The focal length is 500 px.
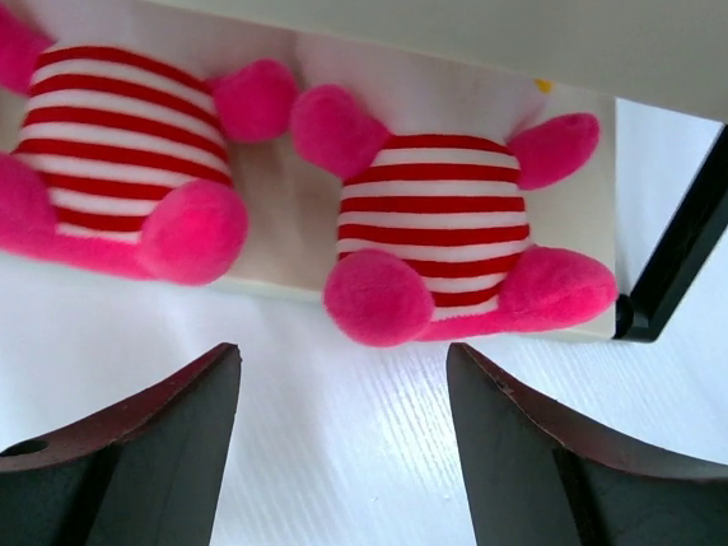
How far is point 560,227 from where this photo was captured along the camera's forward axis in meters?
0.270

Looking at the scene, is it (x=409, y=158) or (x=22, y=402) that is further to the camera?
(x=22, y=402)

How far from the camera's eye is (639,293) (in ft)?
0.903

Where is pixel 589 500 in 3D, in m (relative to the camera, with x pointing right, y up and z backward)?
(0.028, -0.029, -0.062)

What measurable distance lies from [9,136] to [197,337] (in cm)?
13.3

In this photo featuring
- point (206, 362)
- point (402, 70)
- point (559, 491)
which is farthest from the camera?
point (402, 70)

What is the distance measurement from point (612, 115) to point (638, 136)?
0.145ft

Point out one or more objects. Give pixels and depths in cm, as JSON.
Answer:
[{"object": "black shelf leg", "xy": [686, 243], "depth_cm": 25.3}]

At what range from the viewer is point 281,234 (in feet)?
0.812

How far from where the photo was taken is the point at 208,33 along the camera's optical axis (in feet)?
0.641

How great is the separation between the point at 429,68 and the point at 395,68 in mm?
13

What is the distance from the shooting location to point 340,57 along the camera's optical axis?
0.196 metres

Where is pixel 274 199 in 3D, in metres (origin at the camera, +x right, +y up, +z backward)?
(-0.045, 0.037, -0.251)

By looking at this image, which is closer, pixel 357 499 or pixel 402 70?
pixel 402 70

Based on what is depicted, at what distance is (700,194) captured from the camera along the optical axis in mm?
248

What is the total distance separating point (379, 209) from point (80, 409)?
0.178 meters

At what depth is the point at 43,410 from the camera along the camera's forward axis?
0.237 metres

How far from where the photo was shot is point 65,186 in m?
0.178
